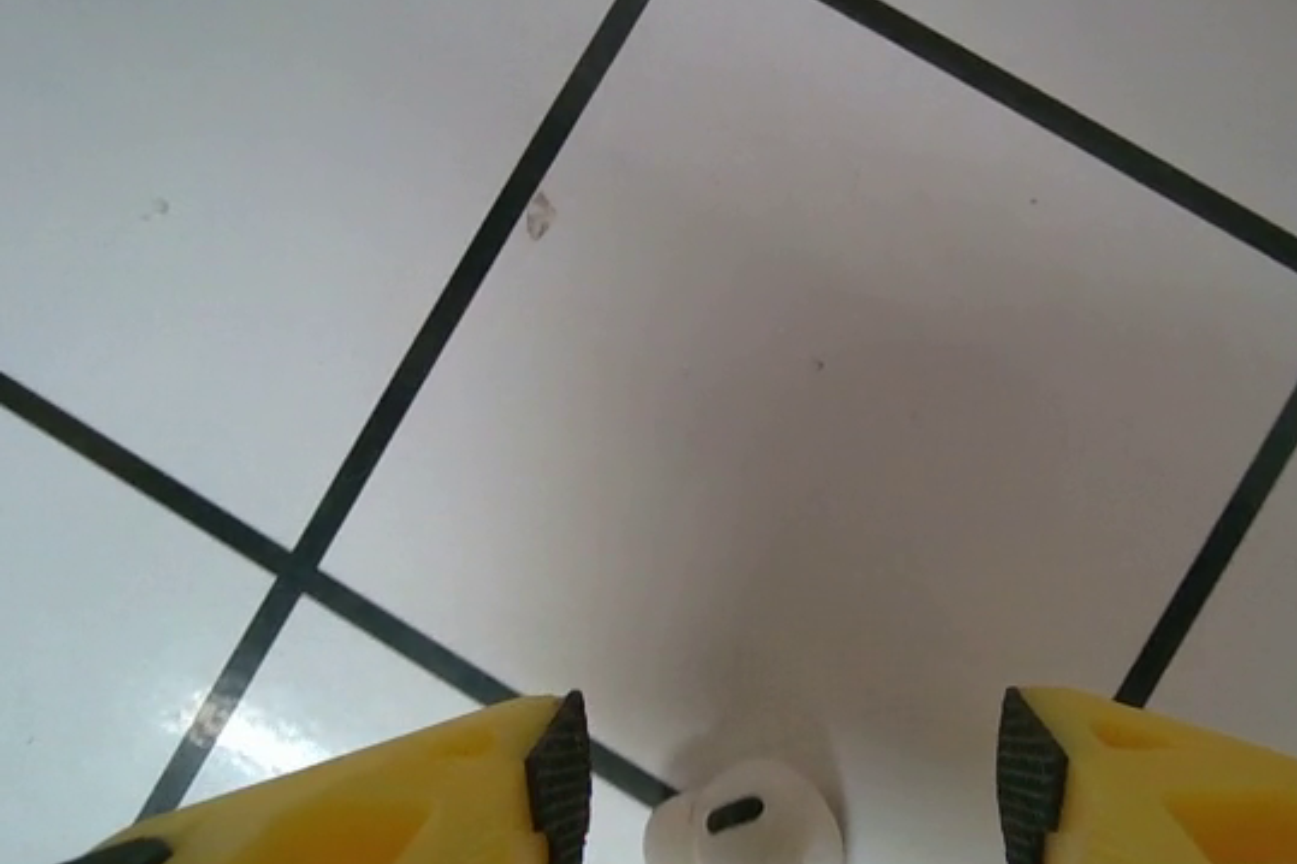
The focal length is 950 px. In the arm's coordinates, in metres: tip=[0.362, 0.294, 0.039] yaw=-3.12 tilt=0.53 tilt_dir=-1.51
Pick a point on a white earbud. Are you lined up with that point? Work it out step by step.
White earbud: at (742, 843)
Spot straight below the gripper: (794, 677)
Error right in the image ~ -0.006 m
Error up in the image ~ -0.021 m
Image right, in the arm's axes = (cos(yaw), sin(yaw)) = (cos(-3.12), sin(-3.12)) = (-1.000, -0.022)
Image up, in the arm's axes = (-sin(yaw), cos(yaw)) = (0.022, -1.000)
Move = error right * image right + error up * image up = -0.006 * (-1.000, -0.022) + (-0.021) * (0.022, -1.000) = (0.006, 0.021) m
New position = tip + move = (0.362, 0.294) + (0.006, 0.021) = (0.368, 0.315) m
Distance to move = sqrt(0.006**2 + 0.021**2) = 0.022 m
Lined up (within 0.02 m)? 0.022 >= 0.02, so no
